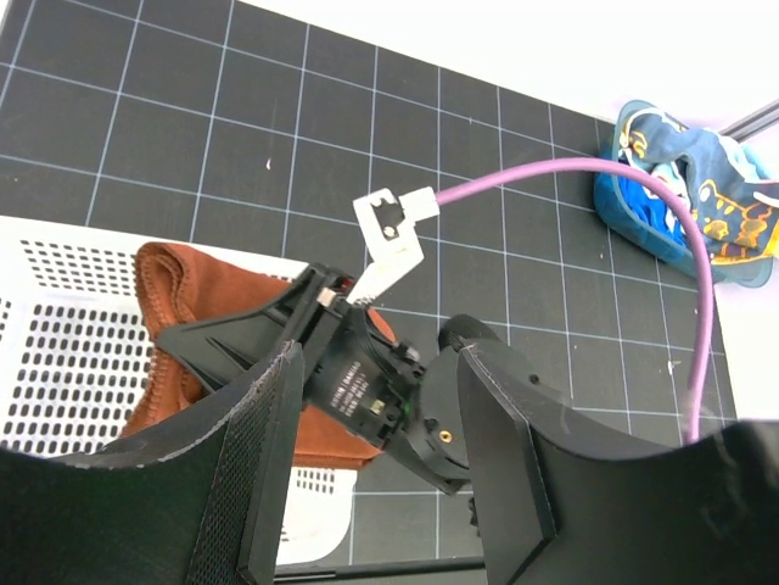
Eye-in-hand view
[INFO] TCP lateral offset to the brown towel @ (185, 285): Left 13.1 cm
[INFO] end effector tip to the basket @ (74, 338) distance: 44.3 cm
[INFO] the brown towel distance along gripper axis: 12.6 cm
